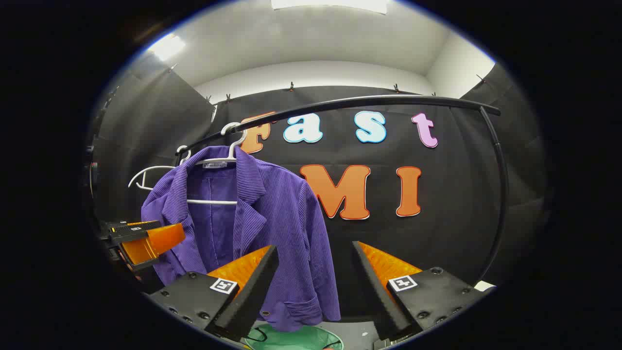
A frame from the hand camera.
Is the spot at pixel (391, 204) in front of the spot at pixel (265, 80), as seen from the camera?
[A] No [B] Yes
[B] Yes
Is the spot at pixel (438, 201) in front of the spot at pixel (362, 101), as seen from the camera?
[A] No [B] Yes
[A] No
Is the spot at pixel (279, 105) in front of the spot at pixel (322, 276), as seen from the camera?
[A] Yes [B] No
[B] No
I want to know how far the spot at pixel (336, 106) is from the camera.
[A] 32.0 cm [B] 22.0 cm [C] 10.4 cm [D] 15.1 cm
[B] 22.0 cm
